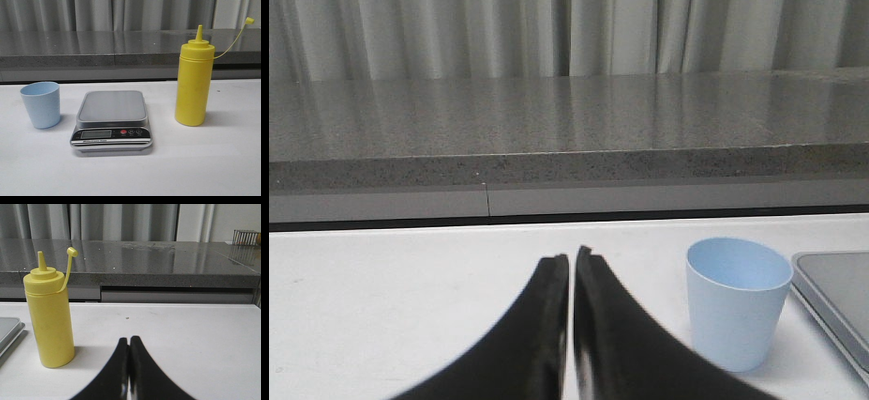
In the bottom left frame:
what's the side-to-side gap from the fingers to the bottle seen at (49, 321)
[A] 0.132 m left [B] 0.132 m right
Answer: [A]
Estimate how far from the lens the bottle seen at (49, 321) is.
[A] 0.511 m [B] 0.322 m
Answer: [B]
